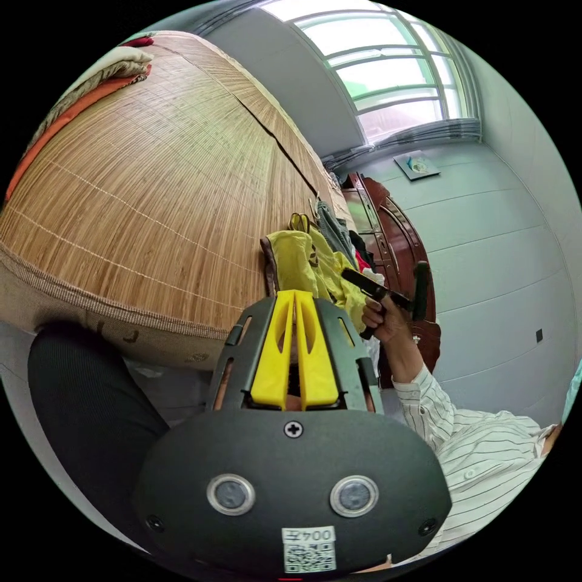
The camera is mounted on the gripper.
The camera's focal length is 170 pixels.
- Tell me the distance from the viewpoint to the point at x=227, y=387. Use a full sentence.
- From the look of it, the point at x=227, y=387 is 2.5 in from the camera.
- Which of the point at x=396, y=257 and the point at x=284, y=204 is at the front, depth-wise? Use a full sentence.
- Looking at the point at x=396, y=257 and the point at x=284, y=204, the camera sits closer to the point at x=284, y=204.
- how far between the point at x=411, y=233 and the point at x=227, y=387
Use a full sentence.
- The straight-line distance between the point at x=411, y=233 and the point at x=227, y=387 is 79.8 in.
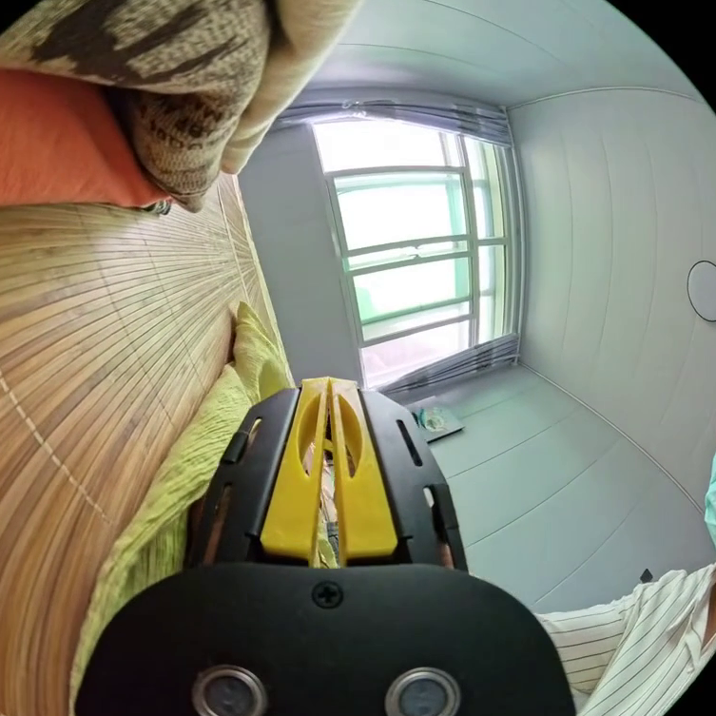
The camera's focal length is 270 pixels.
- Tell me the distance from the viewpoint to the point at x=319, y=238. Use a full sentence.
- From the look of it, the point at x=319, y=238 is 87.7 in from the camera.
- Which of the point at x=299, y=624 and the point at x=283, y=299 is at the front, depth-wise? Use a full sentence.
- Looking at the point at x=299, y=624 and the point at x=283, y=299, the camera sits closer to the point at x=299, y=624.
- how far between the point at x=532, y=229 and the point at x=508, y=393
Use a full sentence.
- The straight-line distance between the point at x=532, y=229 and the point at x=508, y=393 is 76.8 in.
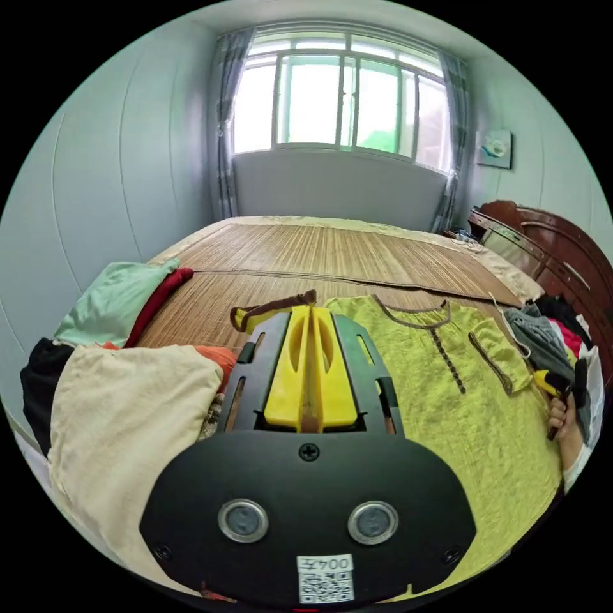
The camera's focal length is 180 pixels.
- Tell me the distance from the viewpoint to the point at x=212, y=246. Use a full sentence.
- From the look of it, the point at x=212, y=246 is 30.8 in from the camera.
- Which of the point at x=440, y=257 and the point at x=264, y=375 is at the front, depth-wise? Use a full sentence.
- Looking at the point at x=440, y=257 and the point at x=264, y=375, the camera sits closer to the point at x=264, y=375.
- how far between the point at x=376, y=209 and the point at x=440, y=257
Use a full sentence.
- The straight-line distance between the point at x=376, y=209 and the point at x=440, y=257 is 51.9 in.
